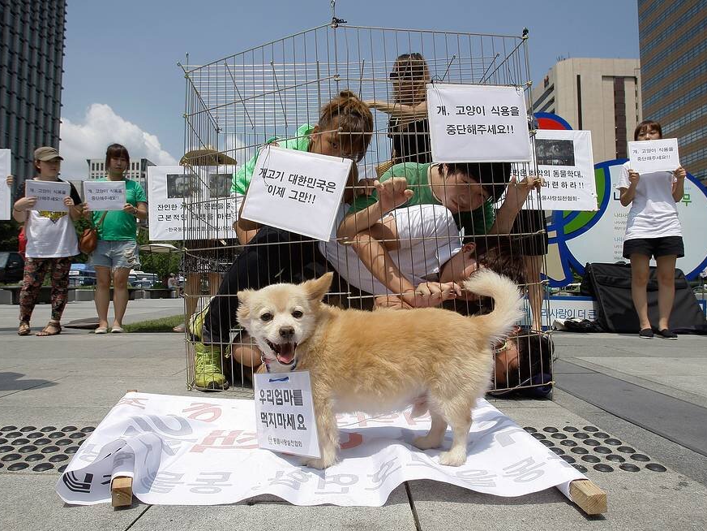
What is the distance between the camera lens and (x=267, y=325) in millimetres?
2051

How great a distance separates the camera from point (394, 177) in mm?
2850

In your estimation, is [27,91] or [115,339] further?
[27,91]

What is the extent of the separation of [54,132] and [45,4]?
17.6m

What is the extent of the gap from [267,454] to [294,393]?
0.31 metres

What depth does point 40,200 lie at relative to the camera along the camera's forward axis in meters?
6.00

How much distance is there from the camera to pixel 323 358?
2.05 meters

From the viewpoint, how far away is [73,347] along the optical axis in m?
5.26

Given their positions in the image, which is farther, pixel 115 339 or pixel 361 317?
pixel 115 339

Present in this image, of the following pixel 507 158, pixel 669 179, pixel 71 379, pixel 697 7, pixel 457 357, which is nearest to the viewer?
pixel 457 357

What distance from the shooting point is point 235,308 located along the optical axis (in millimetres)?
3327

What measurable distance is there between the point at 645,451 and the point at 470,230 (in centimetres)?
204

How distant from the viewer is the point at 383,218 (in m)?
3.06

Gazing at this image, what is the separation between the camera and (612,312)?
6.65m

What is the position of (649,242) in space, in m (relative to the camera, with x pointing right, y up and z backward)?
(3.52, 0.28, -5.53)

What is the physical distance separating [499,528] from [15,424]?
2.50 metres

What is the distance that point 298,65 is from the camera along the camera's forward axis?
9.93 feet

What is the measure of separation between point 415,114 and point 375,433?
2224mm

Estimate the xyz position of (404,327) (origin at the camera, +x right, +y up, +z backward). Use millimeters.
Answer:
(223, -272, -2034)

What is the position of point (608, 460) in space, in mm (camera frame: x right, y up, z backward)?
(1104, -844, -2008)

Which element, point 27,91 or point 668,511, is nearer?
point 668,511

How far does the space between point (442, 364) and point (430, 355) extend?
64 millimetres

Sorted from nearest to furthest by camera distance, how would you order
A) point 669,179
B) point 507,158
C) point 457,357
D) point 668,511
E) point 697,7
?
point 668,511
point 457,357
point 507,158
point 669,179
point 697,7
